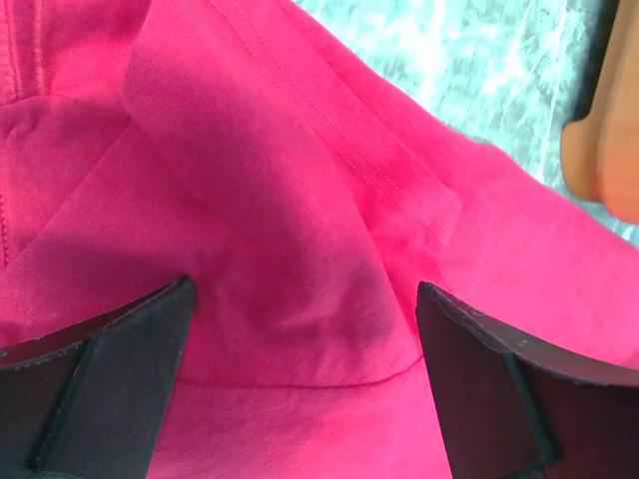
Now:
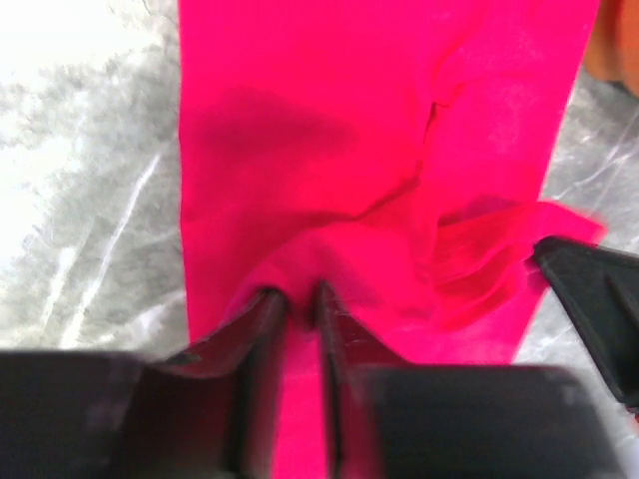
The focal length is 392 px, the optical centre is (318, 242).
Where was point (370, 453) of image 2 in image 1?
on the gripper
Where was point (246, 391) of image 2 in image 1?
on the gripper
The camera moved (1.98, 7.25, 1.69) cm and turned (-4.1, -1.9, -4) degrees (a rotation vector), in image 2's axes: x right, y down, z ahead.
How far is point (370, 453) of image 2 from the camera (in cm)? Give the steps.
Same point in image 1: it moves with the camera, so can't triangulate
Depth ~ 3.0 cm
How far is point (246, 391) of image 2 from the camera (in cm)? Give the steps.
Same point in image 1: it moves with the camera, so can't triangulate
Depth ~ 6.8 cm
